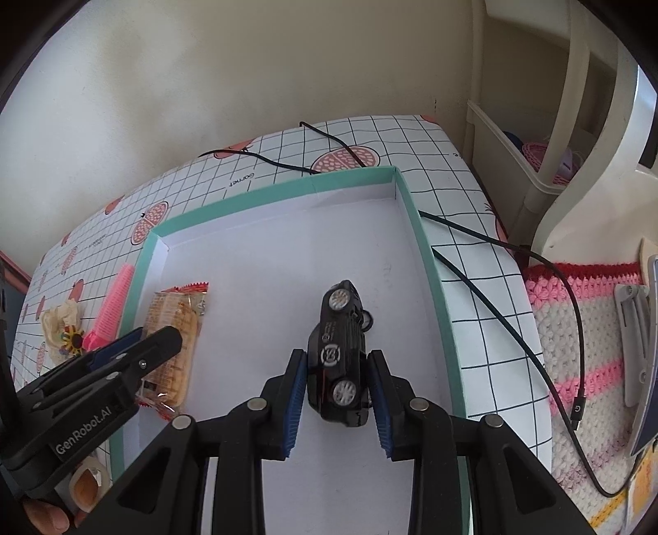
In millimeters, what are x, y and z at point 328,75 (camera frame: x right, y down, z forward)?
(-7, -310, 267)

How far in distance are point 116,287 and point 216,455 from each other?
22.7cm

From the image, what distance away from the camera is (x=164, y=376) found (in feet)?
0.43

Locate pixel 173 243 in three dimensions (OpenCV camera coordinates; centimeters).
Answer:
(-15.8, -4.6, 21.1)

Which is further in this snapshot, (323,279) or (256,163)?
(256,163)

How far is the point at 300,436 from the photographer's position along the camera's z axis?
124 mm

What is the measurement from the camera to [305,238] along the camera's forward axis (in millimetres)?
184

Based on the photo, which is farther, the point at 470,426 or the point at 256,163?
the point at 256,163

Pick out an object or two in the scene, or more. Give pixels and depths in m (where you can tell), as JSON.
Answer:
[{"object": "crochet mat", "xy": [589, 329]}, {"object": "packet", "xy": [185, 350], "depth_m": 0.149}, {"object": "black toy car", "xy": [339, 350], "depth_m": 0.108}]

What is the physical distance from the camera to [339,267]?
0.17 m

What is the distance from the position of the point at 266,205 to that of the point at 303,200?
3.1cm

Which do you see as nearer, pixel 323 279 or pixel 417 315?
pixel 417 315

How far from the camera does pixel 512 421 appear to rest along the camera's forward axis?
0.11 metres

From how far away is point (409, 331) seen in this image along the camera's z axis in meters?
0.14

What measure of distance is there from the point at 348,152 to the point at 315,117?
17.3cm

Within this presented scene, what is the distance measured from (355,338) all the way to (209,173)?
0.29 m

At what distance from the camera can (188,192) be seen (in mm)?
267

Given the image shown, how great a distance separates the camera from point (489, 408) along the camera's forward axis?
0.375ft
